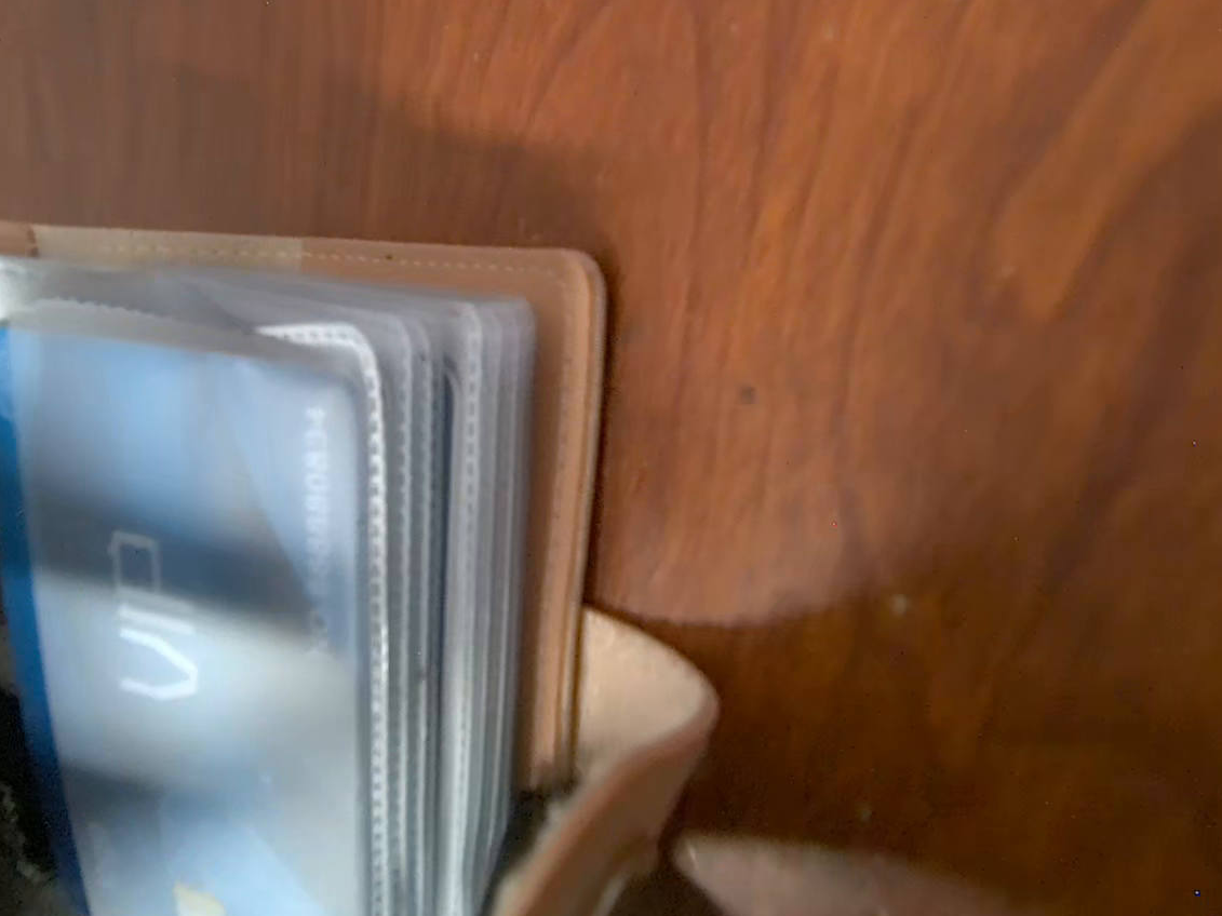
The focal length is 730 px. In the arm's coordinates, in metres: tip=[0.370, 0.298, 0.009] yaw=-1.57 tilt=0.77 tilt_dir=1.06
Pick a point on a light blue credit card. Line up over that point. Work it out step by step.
Light blue credit card: at (186, 590)
Going straight down, the gripper lands at: (566, 831)
Gap right in the image ≈ -0.026 m
Gap up in the image ≈ 0.034 m
Image right, in the arm's axes = (cos(yaw), sin(yaw)) = (cos(-1.57), sin(-1.57)) = (0.001, -1.000)
Image up, in the arm's axes = (-sin(yaw), cos(yaw)) = (1.000, 0.001)
Move = gap right × image right + gap up × image up = -0.026 × (0.001, -1.000) + 0.034 × (1.000, 0.001) = (0.034, 0.026) m
Goal = tip + move = (0.370, 0.298) + (0.034, 0.026) = (0.404, 0.324) m
Length of the move = √(0.034² + 0.026²) = 0.043 m
Lined up before moving (within 0.02 m)? 0.043 ≥ 0.02, so no
